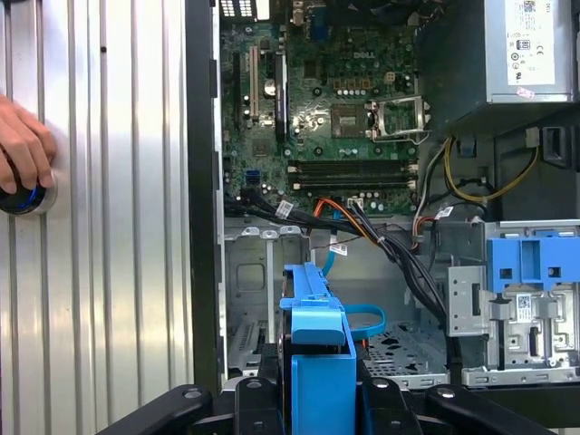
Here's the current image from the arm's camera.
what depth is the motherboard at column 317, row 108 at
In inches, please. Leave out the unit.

17.7

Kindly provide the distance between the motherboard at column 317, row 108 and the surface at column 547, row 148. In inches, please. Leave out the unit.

9.8

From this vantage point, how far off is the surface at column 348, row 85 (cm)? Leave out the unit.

44.9

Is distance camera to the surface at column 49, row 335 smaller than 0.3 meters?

No

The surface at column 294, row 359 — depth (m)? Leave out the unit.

0.120

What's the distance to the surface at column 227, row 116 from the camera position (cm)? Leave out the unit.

44.5

